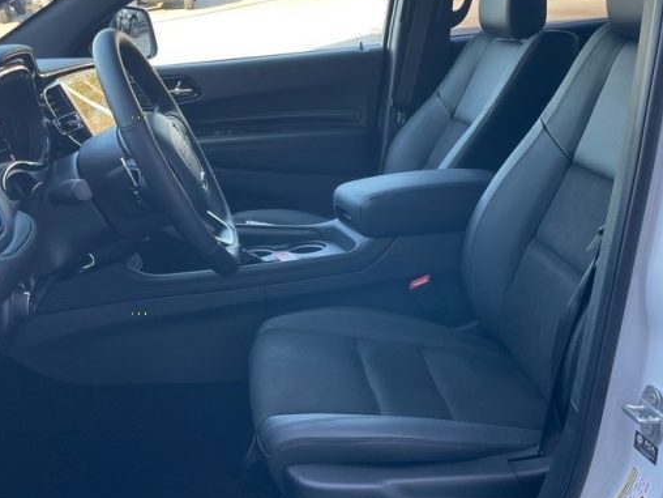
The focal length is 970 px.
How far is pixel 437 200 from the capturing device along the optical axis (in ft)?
8.22

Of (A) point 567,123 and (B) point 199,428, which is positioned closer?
(A) point 567,123

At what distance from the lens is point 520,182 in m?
2.08

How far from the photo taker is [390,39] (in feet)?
11.5

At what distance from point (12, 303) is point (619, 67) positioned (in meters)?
1.25

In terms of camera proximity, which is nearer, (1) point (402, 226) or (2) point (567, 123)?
(2) point (567, 123)

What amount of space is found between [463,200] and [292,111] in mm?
1220

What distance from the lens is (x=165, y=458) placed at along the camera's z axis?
2359mm

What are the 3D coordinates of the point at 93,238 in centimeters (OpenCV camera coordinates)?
(-51, -2, 210)

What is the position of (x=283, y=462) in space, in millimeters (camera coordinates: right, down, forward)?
(-77, 344, 1579)

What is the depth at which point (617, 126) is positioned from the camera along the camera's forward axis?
1841 mm

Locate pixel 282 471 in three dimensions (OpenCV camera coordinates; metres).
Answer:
(-0.08, 0.36, 1.58)

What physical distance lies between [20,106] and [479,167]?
1.20 meters

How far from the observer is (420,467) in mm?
1566

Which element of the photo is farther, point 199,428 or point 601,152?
point 199,428

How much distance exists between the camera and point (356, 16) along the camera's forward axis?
11.5ft

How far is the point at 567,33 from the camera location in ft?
8.72

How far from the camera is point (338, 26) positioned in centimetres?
355

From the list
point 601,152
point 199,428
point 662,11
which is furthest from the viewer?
point 199,428

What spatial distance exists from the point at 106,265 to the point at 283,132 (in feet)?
4.27

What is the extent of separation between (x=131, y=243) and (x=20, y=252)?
1.60ft

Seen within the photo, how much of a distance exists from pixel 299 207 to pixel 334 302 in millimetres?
1003

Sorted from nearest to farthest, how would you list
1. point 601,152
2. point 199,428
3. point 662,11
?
point 662,11 < point 601,152 < point 199,428
